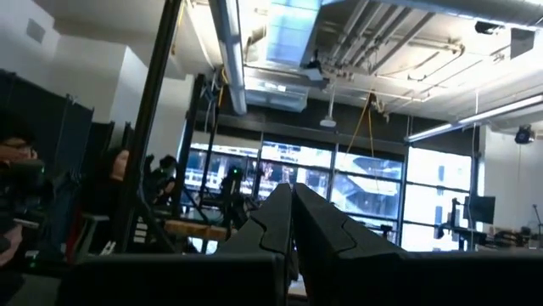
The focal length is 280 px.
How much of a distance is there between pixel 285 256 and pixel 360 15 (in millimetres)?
2707

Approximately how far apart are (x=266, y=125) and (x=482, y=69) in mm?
2910

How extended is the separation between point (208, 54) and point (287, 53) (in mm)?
1223

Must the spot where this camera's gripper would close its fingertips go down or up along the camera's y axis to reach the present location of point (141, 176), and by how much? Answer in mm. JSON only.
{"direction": "down", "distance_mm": 53}

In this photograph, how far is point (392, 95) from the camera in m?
3.996

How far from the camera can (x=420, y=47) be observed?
293.5 centimetres

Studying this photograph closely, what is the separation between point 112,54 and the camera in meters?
3.544

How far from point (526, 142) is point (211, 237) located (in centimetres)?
482.0

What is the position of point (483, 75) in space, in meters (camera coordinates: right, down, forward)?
(2.500, -0.879, 3.217)

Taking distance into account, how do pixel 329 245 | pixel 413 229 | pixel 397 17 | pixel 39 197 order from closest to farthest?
pixel 329 245 < pixel 39 197 < pixel 397 17 < pixel 413 229

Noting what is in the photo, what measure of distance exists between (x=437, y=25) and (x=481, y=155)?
270.3cm

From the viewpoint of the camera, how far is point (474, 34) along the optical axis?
8.715ft

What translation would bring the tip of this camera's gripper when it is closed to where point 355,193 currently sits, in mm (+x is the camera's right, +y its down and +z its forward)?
(1362, 673, 4362)

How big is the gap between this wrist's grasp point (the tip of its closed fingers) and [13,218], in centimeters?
81.0

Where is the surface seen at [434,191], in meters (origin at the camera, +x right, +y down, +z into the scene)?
(2.658, 0.664, 4.440)

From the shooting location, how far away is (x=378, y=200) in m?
4.445

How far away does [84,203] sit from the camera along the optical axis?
220.0 cm

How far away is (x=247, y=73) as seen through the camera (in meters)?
3.799

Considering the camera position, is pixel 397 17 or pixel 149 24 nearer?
pixel 397 17

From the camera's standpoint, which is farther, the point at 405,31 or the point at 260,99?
the point at 260,99

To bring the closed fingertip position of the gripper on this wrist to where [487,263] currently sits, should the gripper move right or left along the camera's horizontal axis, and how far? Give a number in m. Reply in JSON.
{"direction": "right", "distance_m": 0.017}

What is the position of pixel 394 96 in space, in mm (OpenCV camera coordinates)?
(1811, -786, 4030)

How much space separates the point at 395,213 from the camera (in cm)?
439.0

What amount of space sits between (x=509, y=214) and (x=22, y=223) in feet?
16.749

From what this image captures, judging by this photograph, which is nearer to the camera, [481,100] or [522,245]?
[522,245]

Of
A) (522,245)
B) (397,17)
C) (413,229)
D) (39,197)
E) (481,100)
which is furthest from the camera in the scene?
(413,229)

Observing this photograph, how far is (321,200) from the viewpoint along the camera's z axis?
0.088m
